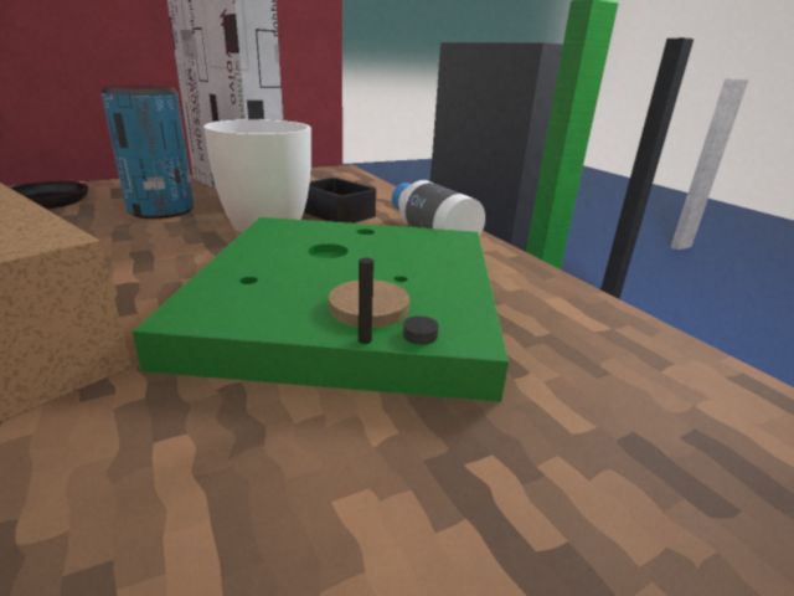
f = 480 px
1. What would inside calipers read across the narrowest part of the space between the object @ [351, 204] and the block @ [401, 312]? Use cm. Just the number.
6.8
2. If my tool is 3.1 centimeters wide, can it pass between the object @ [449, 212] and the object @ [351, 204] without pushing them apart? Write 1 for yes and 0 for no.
0
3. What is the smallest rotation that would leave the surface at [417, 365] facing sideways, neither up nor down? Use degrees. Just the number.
0
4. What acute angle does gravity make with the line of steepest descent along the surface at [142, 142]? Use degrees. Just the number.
0
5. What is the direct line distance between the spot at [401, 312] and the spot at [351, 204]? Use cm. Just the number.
25.3
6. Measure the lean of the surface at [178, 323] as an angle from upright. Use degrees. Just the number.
90
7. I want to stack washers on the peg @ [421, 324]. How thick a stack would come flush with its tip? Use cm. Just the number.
0.7
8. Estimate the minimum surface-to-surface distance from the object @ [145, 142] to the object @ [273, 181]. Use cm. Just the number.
4.2
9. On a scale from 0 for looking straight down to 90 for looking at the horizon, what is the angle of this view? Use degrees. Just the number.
63
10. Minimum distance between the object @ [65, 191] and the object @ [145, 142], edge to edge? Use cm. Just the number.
5.7
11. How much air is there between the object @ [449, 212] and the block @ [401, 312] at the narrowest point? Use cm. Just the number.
0.5
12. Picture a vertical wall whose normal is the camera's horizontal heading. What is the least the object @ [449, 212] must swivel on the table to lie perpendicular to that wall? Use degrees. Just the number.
33
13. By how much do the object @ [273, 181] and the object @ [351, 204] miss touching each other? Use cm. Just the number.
1.0
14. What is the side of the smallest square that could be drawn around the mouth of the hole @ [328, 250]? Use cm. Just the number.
3.1
